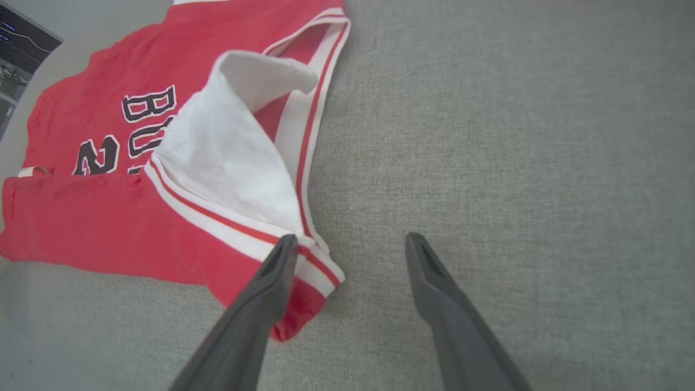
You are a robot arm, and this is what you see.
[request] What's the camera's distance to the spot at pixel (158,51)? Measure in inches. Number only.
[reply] 8.7
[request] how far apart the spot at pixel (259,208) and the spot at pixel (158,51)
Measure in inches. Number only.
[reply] 7.9
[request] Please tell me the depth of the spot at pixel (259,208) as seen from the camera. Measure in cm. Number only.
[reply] 12.1
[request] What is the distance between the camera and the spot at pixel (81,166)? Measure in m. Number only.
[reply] 0.242
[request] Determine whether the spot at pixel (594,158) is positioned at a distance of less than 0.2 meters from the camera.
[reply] yes
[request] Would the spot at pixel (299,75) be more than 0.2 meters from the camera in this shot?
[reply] no
